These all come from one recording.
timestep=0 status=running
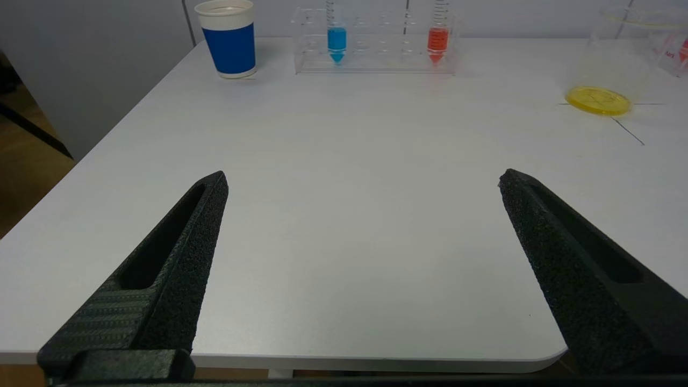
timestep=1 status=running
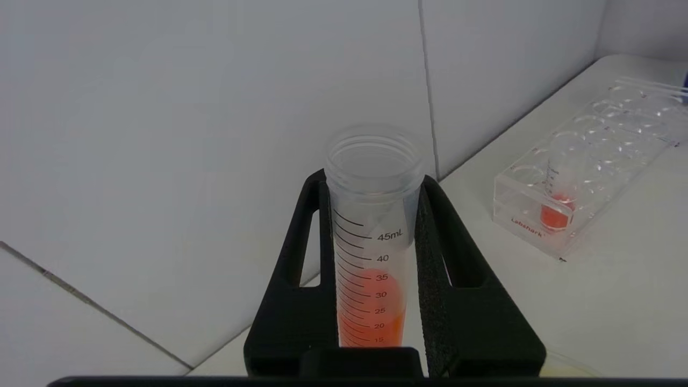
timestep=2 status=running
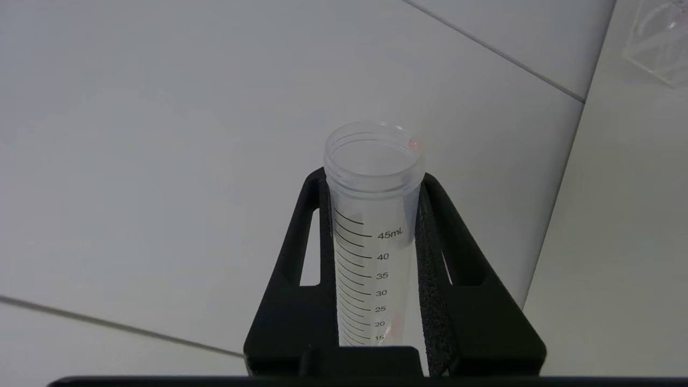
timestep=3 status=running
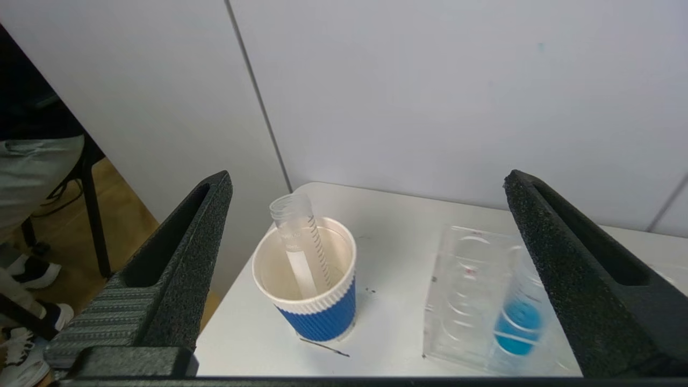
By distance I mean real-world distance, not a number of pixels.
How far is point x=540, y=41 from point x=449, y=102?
Point x=449, y=102 lies at a distance from point x=540, y=41 of about 0.087 m.
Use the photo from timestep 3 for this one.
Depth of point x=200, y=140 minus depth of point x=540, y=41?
Taking point x=540, y=41 as the reference, point x=200, y=140 is farther away by 0.281 m.
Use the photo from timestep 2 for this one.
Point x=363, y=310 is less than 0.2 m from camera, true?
Yes
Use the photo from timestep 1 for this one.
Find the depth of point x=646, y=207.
Measured from the camera, point x=646, y=207 is 0.370 m away.
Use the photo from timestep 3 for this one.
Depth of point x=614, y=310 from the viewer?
Seen from the camera, point x=614, y=310 lies at a depth of 0.070 m.
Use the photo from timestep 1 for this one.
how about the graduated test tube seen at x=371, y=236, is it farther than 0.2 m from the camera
No
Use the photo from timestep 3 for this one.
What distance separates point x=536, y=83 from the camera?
The distance from the camera to point x=536, y=83 comes out to 0.287 m.
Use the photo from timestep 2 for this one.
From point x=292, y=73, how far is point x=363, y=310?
The real-world distance between point x=292, y=73 and point x=363, y=310 is approximately 0.245 m.
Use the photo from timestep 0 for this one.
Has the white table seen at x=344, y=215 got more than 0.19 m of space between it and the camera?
Yes
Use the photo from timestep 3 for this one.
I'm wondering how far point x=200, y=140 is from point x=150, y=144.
The distance of point x=150, y=144 from point x=200, y=140 is about 0.136 m.
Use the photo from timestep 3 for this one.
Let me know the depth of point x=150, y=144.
The camera is separated from point x=150, y=144 by 0.613 m.
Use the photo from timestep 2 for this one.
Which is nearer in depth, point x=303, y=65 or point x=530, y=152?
Between point x=303, y=65 and point x=530, y=152, the one more in the foreground is point x=303, y=65.
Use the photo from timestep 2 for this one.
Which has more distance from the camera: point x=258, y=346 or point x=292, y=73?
Measured from the camera, the farther of point x=292, y=73 and point x=258, y=346 is point x=292, y=73.
